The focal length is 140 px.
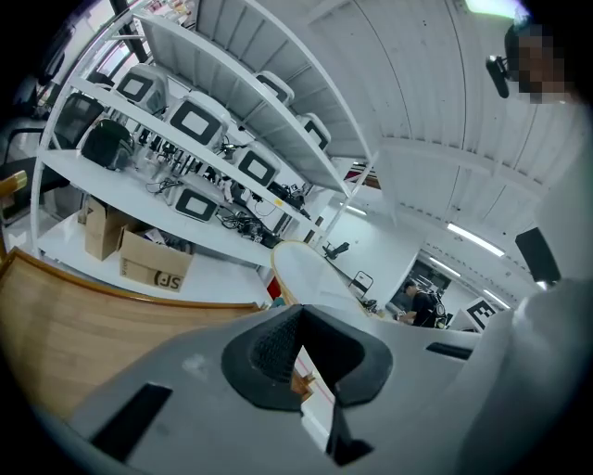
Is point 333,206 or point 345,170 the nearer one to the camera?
point 345,170

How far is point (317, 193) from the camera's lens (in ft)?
5.01

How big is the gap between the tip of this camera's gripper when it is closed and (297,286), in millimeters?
95

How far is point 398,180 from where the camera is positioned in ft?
8.01

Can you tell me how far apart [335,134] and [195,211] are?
4.266 ft

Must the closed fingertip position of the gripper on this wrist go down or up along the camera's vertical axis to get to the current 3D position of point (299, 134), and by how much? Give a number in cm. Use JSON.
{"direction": "up", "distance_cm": 63.7}

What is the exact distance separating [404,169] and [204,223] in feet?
10.04

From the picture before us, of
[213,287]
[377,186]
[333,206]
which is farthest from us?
[333,206]

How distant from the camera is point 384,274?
379.7 cm

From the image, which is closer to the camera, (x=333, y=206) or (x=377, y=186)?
(x=377, y=186)

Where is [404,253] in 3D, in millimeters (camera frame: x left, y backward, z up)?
(-3147, -3651, -494)

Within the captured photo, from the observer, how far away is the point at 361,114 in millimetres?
1429

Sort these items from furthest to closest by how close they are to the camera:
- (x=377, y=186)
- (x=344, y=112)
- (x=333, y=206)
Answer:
(x=333, y=206) > (x=377, y=186) > (x=344, y=112)

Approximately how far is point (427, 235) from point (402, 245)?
837mm

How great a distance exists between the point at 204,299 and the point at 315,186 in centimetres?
152.9

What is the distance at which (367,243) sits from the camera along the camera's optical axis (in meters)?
4.39

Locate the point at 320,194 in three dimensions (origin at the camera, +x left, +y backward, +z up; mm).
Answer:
(-228, -1533, 484)

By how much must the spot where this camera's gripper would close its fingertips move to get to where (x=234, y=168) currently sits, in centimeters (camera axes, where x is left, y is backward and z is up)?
(31.8, -48.7, 38.3)

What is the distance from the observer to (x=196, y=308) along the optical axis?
26.4 centimetres

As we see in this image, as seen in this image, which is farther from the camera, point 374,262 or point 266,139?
point 374,262

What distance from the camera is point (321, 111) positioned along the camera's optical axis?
915 mm

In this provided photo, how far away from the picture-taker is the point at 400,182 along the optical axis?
244.4cm

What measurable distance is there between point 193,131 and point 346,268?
15.749 feet

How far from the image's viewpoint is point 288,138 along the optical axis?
2.818 feet

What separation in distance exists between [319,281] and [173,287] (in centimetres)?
95.3

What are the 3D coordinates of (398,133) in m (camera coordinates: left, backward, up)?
(-1.436, -1.505, 1.515)

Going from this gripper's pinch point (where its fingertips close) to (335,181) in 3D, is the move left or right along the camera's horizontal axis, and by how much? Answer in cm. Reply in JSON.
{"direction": "right", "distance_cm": 27.6}
